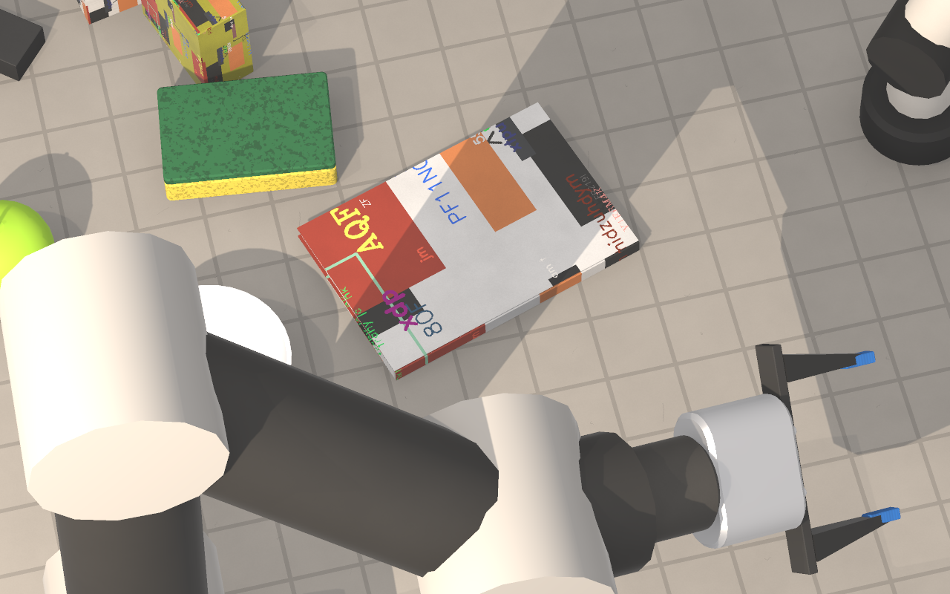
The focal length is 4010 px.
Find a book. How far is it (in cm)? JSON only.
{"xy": [467, 240], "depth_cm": 249.9}
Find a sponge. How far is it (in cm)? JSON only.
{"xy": [246, 136], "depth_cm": 252.2}
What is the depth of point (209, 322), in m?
2.467
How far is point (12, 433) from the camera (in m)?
2.449
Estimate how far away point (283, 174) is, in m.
2.516
